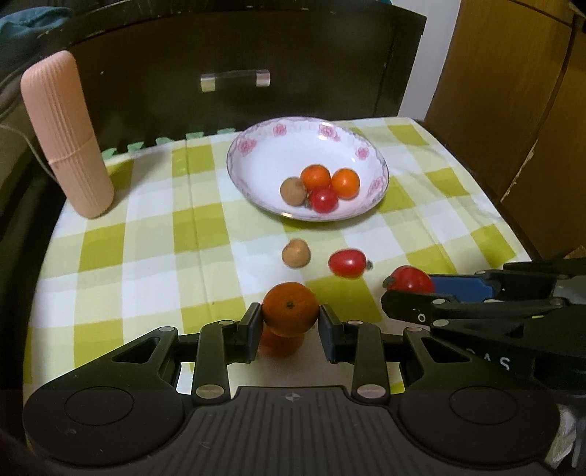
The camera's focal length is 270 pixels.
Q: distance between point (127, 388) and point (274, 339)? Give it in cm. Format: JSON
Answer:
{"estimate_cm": 13.2}
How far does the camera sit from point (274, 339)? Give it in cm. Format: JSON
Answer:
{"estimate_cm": 18.0}
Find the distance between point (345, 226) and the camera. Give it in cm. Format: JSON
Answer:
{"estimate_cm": 28.4}
